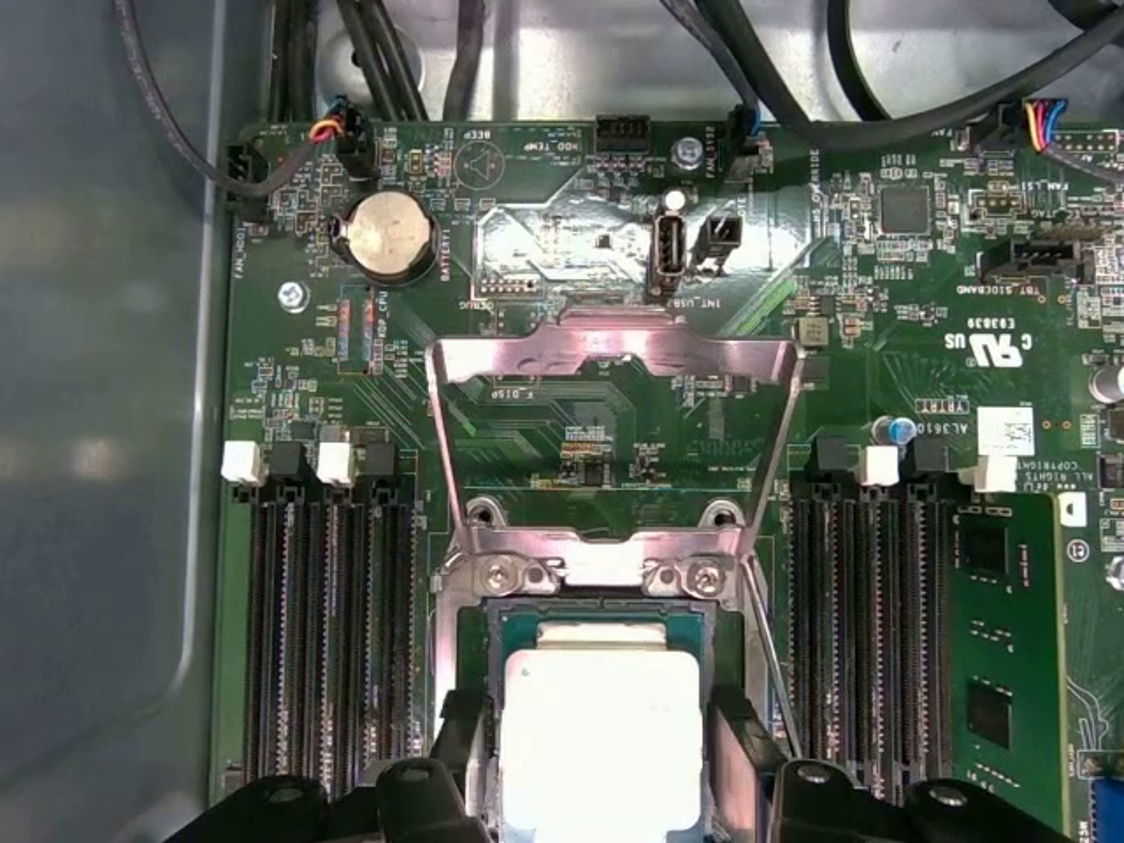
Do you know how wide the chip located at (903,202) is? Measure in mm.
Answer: 11
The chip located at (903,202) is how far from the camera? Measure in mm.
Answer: 165
